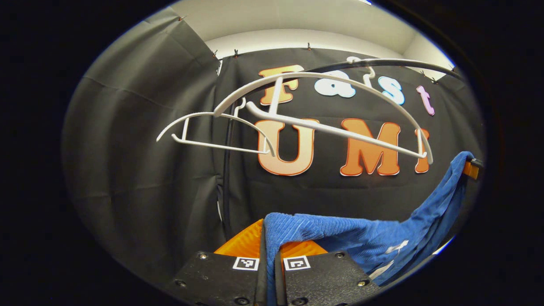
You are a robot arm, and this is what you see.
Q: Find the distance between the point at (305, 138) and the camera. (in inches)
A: 25.5 in
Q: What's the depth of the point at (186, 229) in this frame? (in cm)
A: 51.9 cm
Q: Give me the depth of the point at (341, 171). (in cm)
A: 58.5 cm
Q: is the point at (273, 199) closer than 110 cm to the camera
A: Yes
